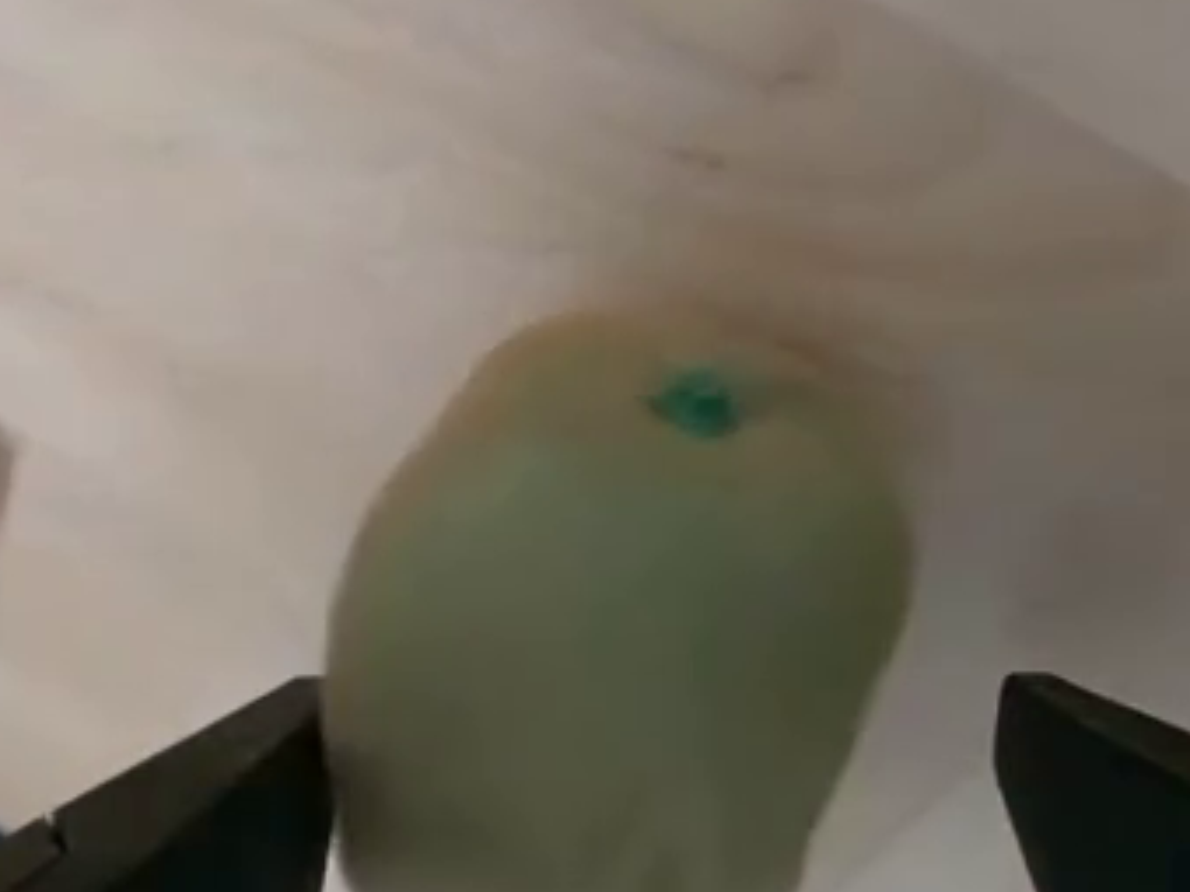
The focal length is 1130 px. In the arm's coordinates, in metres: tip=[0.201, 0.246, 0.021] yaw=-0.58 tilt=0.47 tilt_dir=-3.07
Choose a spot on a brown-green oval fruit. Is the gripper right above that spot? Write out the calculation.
Brown-green oval fruit: pixel (624, 606)
Going straight down, the gripper lands at: (664, 716)
Offset right in the picture ~ 0.000 m
Offset up in the picture ~ 0.027 m
Picture right, in the arm's axes = (cos(yaw), sin(yaw)) = (cos(-0.58), sin(-0.58)) = (0.836, -0.548)
Picture up, in the arm's axes = (-sin(yaw), cos(yaw)) = (0.548, 0.836)
Move = offset right * picture right + offset up * picture up = 0.000 * (0.836, -0.548) + 0.027 * (0.548, 0.836) = (0.015, 0.023) m
Target = tip + move = (0.201, 0.246) + (0.015, 0.023) = (0.216, 0.269) m
Distance to move = sqrt(0.015**2 + 0.023**2) = 0.027 m
Lined up (within 0.02 m)? 0.027 >= 0.02, so no
